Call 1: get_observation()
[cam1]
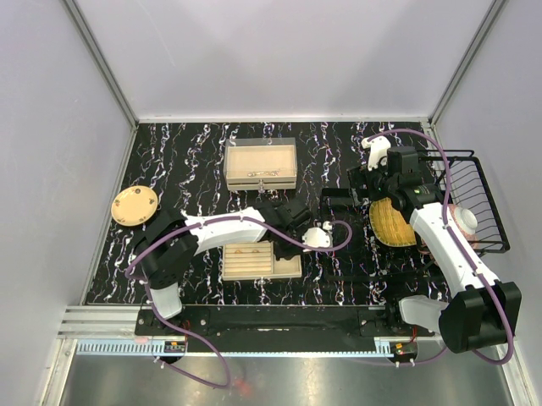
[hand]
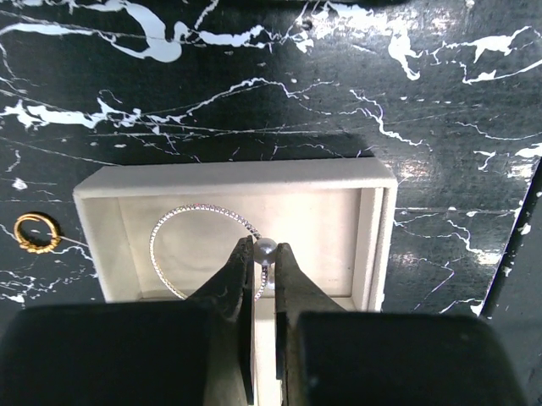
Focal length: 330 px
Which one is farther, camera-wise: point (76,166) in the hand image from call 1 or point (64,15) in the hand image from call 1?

Point (76,166) in the hand image from call 1.

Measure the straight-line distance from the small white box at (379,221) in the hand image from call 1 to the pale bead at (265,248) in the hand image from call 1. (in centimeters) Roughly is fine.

5 cm.

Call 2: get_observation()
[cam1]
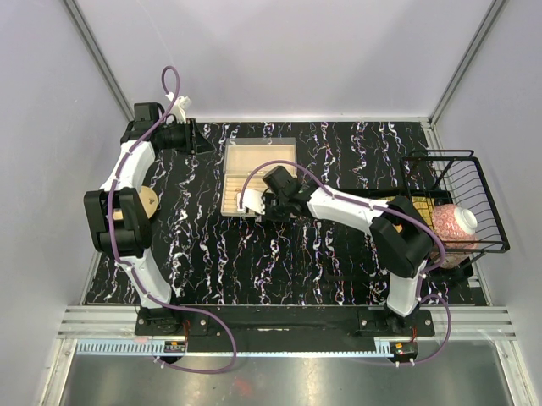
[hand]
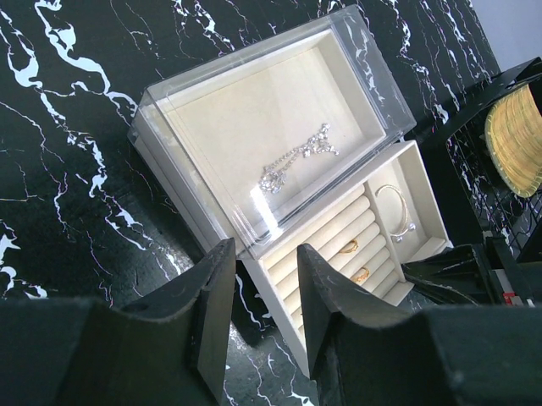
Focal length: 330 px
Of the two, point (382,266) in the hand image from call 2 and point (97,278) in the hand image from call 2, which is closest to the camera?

Point (97,278) in the hand image from call 2.

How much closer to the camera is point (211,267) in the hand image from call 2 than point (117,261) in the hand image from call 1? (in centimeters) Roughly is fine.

5 cm.

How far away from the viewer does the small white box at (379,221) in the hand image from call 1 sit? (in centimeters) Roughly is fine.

15 cm.

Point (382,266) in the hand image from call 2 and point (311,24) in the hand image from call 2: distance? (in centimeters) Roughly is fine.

25 cm.

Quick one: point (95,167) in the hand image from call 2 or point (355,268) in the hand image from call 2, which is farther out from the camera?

Point (355,268) in the hand image from call 2.

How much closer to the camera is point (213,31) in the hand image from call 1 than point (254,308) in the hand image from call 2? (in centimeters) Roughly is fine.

20 cm.

